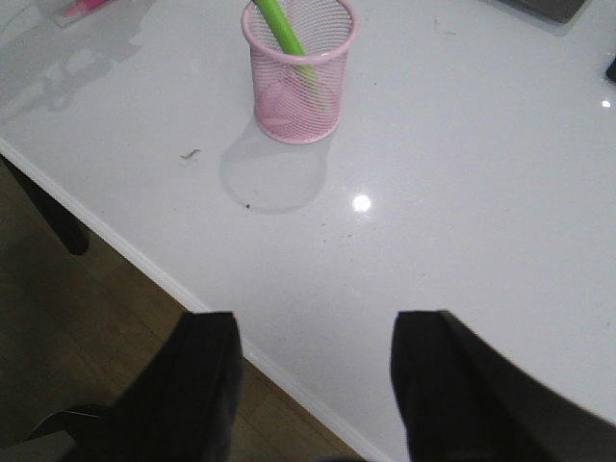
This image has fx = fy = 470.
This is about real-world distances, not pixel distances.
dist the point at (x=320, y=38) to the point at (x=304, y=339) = 249 millimetres
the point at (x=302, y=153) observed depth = 426 millimetres
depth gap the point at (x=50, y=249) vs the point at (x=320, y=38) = 782 millimetres
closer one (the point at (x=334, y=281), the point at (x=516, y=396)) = the point at (x=516, y=396)
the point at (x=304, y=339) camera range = 341 millimetres
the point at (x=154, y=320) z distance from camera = 1103 millimetres
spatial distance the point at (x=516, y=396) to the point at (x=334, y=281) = 287 millimetres
